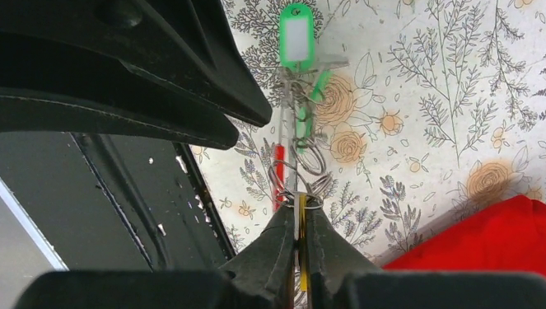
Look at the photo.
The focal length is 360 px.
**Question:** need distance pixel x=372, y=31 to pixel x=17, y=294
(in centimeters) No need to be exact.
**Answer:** 34 cm

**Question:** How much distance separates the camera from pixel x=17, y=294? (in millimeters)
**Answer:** 300 mm

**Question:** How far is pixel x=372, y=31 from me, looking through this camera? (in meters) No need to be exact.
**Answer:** 0.25 m

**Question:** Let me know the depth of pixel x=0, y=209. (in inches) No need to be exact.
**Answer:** 11 in

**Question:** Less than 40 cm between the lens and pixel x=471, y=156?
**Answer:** Yes

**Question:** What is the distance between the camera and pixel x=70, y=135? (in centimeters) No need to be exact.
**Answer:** 25 cm

